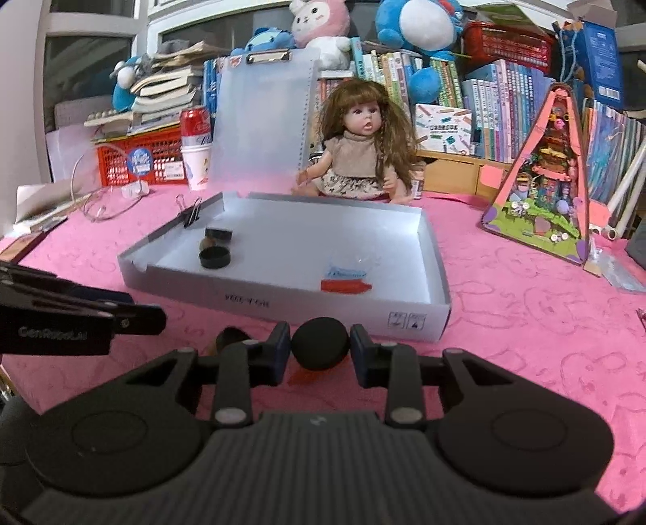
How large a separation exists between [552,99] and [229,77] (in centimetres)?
62.0

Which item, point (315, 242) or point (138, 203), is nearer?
point (315, 242)

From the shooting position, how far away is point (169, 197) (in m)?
0.564

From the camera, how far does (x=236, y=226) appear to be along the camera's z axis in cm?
39.7

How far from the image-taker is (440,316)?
7.86 inches

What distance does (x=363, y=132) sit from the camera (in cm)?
49.2

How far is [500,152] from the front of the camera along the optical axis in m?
0.528

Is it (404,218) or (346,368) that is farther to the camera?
(404,218)

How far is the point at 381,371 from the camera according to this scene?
0.093 meters

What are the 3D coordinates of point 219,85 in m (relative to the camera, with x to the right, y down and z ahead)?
(-0.224, -0.387, 0.572)

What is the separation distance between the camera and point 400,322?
20.9cm

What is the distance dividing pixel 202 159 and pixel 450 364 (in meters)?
0.635

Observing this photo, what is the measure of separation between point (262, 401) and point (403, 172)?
1.506ft

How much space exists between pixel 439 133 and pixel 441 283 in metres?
0.432

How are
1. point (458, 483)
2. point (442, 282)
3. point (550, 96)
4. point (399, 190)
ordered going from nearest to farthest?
point (458, 483) → point (442, 282) → point (550, 96) → point (399, 190)

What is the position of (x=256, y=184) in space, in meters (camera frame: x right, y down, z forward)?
(-0.126, -0.145, 0.585)

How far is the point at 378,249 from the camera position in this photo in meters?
0.349

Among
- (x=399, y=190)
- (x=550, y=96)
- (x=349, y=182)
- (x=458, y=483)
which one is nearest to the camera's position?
(x=458, y=483)

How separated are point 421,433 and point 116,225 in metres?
0.530

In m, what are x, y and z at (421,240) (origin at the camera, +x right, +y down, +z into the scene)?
(0.127, -0.021, 0.357)

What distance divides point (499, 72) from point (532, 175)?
29.2 cm

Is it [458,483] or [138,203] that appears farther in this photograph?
[138,203]

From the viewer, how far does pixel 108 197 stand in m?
0.598
